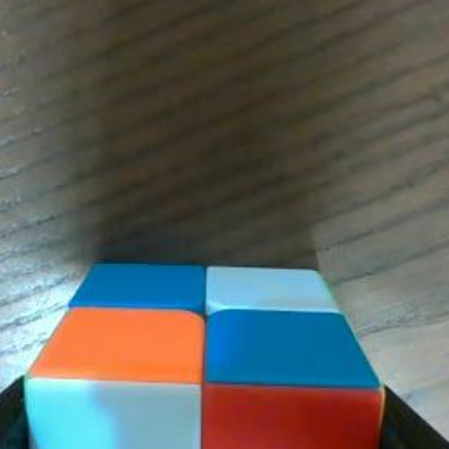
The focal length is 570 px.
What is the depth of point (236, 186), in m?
0.120
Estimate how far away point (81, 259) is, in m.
0.125
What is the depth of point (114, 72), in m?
0.116
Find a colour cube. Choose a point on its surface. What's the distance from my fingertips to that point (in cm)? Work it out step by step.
Where the fingertips would meet: pixel (198, 426), depth: about 9.5 cm
Colour cube: pixel (207, 392), depth: about 7.4 cm
Ahead = object depth - fingertip depth = 7.4 - 9.5 = -2.1 cm
Right of the fingertips: about 0.1 cm
Down from the fingertips: about -1.2 cm
Total distance = sqrt(ahead^2 + right^2 + down^2) = sqrt((-2.1)^2 + 0.1^2 + (-1.2)^2) = 2.4 cm
